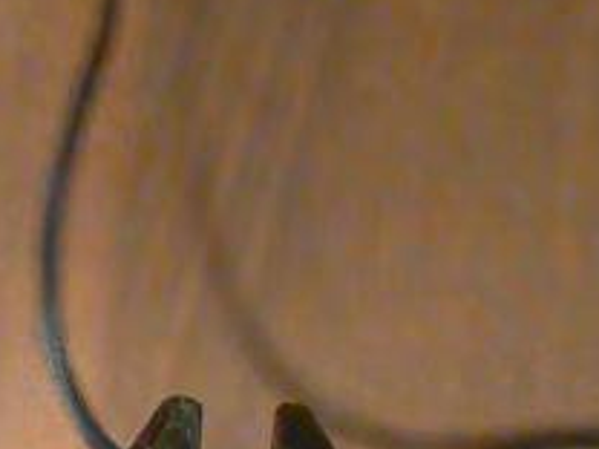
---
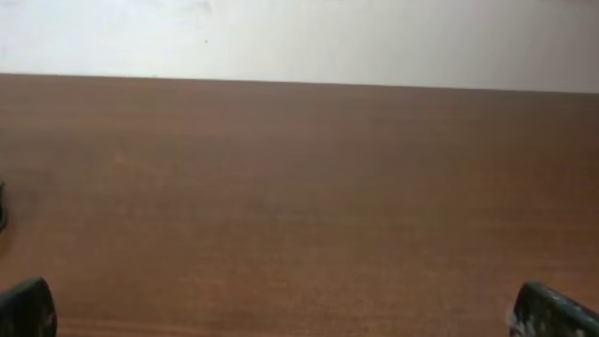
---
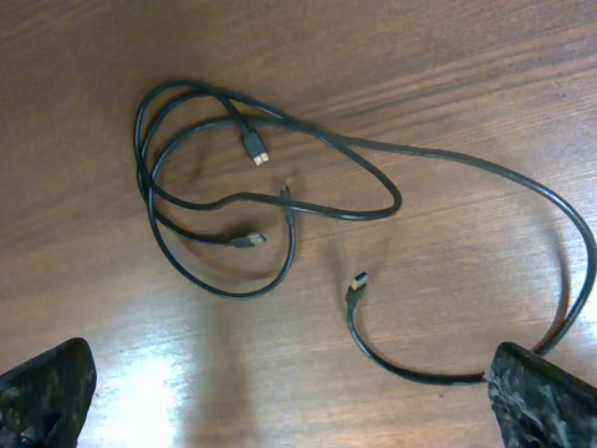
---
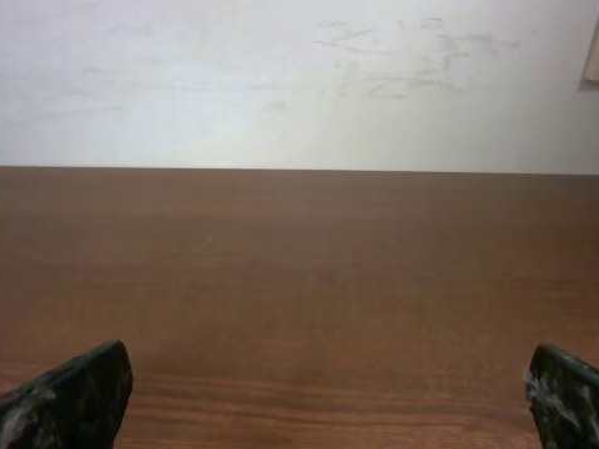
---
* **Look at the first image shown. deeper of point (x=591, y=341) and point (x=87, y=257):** Point (x=591, y=341)
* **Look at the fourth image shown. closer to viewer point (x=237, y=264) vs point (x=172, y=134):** Point (x=237, y=264)
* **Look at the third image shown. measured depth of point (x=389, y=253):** 33.4 centimetres
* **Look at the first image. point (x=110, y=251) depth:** 29.6 centimetres
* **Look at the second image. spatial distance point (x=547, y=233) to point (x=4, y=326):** 40.3 centimetres
